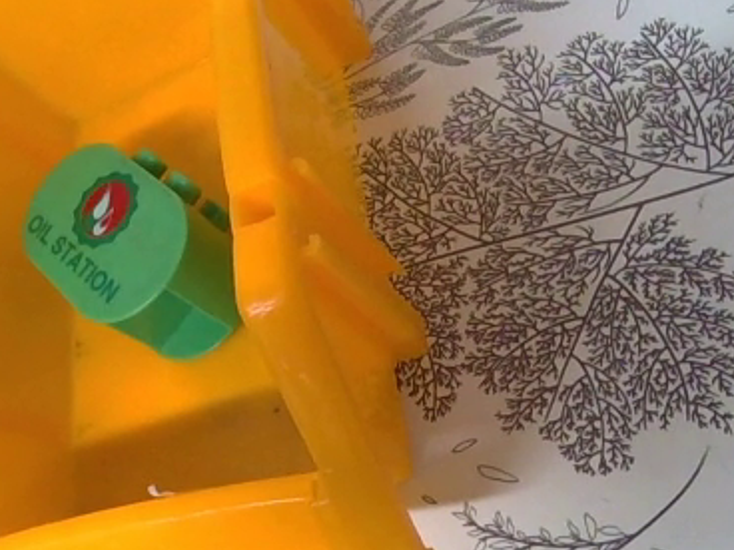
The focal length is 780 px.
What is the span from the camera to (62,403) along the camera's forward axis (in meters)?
0.22

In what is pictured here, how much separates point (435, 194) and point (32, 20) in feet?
0.41

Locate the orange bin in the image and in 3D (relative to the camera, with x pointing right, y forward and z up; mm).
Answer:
(306, 240), at (-10, 127, 6)

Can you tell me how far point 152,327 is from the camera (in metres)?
0.19

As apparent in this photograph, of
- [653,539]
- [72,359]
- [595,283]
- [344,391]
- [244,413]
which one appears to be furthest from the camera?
[72,359]

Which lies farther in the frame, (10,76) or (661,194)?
(10,76)

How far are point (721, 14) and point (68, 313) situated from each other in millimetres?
191

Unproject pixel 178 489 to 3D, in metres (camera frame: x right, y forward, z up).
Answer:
(-0.049, 0.198, -0.056)

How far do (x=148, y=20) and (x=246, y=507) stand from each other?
0.15 metres

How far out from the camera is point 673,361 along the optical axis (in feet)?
0.54

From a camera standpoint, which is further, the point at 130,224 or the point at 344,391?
the point at 130,224

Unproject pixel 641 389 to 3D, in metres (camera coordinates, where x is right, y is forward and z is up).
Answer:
(0.057, 0.166, -0.024)

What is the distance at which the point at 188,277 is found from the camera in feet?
0.61

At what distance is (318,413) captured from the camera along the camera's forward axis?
0.412 ft

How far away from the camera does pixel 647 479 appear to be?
0.16m

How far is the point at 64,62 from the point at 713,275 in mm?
189

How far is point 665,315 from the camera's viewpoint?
0.17 metres

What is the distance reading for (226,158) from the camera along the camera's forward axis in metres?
0.13
